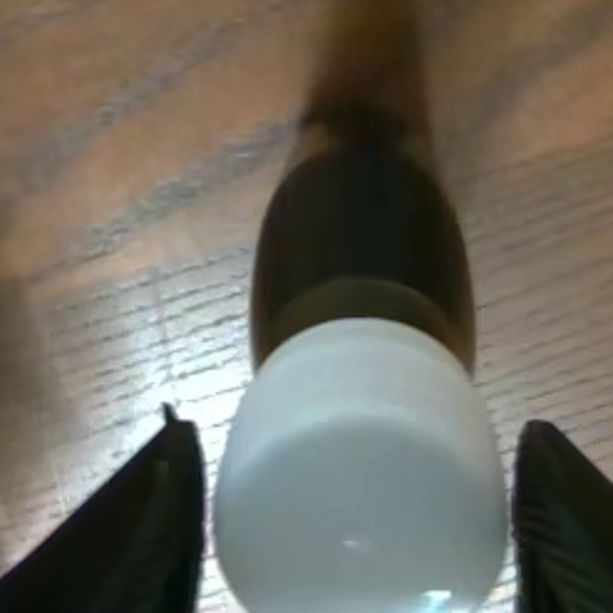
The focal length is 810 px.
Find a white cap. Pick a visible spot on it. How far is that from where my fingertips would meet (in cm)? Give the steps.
Where the fingertips would meet: at (358, 486), depth ≈ 9.5 cm
White cap: at (358, 502), depth ≈ 7.7 cm
Ahead = object depth − fingertip depth = 7.7 − 9.5 = -1.8 cm
Right of the fingertips ≈ 0.0 cm
Down from the fingertips ≈ -0.5 cm
Total distance = √(ahead² + right² + down²) = √((-1.8)² + 0.0² + (-0.5)²) = 1.9 cm
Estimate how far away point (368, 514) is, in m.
0.08
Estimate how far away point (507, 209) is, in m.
0.18
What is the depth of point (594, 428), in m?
0.20
